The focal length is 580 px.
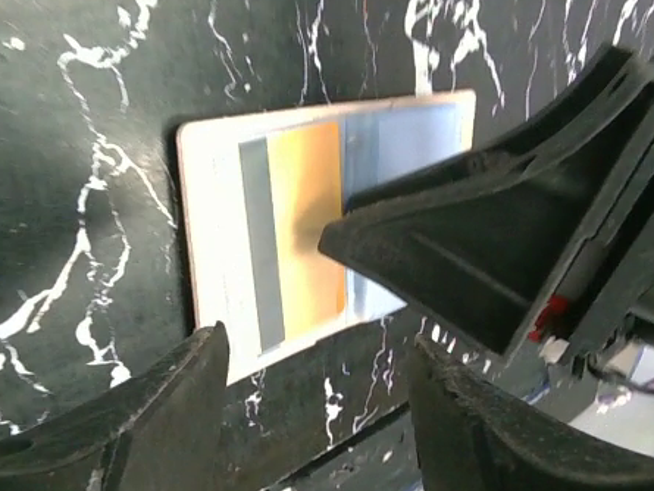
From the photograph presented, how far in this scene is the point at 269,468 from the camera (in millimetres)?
271

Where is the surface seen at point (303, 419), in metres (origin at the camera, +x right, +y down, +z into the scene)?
(-0.011, 0.085, 0.277)

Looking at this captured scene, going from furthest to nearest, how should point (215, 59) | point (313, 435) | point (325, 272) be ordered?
point (313, 435) > point (325, 272) > point (215, 59)

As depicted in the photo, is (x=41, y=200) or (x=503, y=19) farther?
(x=503, y=19)

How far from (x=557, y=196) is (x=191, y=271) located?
0.125m

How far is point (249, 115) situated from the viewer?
0.207 meters

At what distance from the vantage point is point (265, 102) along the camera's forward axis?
21.4 cm

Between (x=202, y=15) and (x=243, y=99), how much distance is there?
0.102 feet

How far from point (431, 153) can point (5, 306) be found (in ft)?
0.602

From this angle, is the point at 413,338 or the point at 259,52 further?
the point at 413,338

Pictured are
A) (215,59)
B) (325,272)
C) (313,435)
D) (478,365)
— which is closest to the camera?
(215,59)

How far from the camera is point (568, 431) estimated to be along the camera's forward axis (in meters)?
0.082

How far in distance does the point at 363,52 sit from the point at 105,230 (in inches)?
4.93

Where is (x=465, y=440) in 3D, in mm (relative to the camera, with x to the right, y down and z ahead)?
(20, 28, 83)

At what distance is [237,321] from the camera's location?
223mm

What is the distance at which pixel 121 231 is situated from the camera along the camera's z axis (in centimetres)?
19.2

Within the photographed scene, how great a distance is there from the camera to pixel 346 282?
0.258 m

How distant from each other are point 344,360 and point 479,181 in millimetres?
132

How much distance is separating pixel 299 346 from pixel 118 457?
0.596ft

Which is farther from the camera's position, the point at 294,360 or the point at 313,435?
the point at 313,435

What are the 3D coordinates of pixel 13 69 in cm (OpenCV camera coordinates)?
(-8.7, -4.9, 15.9)

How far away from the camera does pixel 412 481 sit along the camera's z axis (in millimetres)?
365

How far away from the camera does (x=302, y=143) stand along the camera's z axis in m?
0.219
